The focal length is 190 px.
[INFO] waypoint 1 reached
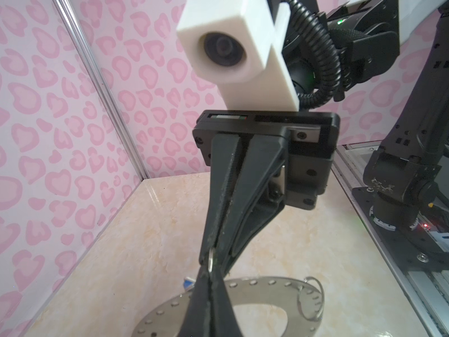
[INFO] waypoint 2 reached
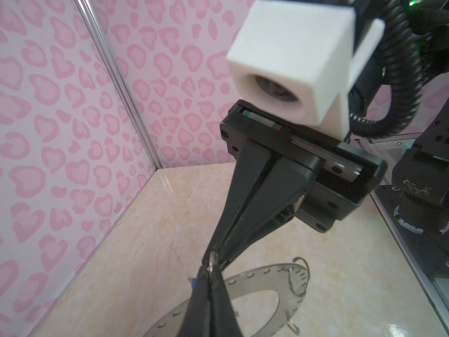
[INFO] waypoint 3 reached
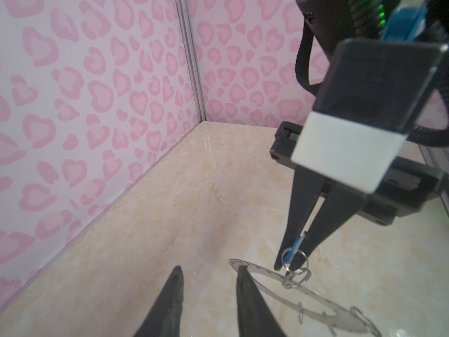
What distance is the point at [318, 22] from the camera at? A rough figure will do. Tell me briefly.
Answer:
135 millimeters, roughly.
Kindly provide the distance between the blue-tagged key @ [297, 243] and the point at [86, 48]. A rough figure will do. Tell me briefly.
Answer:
About 568 millimeters, straight-line.
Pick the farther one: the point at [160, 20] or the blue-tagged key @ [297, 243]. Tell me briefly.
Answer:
The point at [160, 20].
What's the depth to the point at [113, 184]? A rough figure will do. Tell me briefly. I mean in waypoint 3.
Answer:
Estimated at 541 millimeters.
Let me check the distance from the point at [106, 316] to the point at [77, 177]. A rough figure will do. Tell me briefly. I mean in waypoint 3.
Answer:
Straight line: 307 millimeters.
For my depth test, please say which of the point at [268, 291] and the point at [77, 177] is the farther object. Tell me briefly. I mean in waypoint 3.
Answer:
The point at [77, 177] is the farther one.
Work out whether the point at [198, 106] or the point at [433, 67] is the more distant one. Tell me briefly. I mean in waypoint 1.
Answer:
The point at [198, 106], I'd say.
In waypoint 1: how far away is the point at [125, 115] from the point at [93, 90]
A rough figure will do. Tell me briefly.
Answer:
My estimate is 127 millimeters.
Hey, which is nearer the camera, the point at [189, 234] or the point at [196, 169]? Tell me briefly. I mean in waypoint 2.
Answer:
The closer one is the point at [189, 234].
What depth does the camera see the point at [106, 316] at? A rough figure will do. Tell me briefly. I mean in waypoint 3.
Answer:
I'd say 311 millimeters.
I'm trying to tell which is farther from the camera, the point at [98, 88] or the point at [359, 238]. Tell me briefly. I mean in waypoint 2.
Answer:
The point at [98, 88], I'd say.
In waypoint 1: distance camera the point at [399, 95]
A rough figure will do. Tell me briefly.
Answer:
The camera is 601 millimeters from the point at [399, 95].
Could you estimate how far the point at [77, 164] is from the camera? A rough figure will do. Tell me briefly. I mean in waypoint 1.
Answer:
The point at [77, 164] sits about 552 millimeters away.
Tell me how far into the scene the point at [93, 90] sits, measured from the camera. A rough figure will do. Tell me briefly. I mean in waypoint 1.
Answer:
I'd say 637 millimeters.
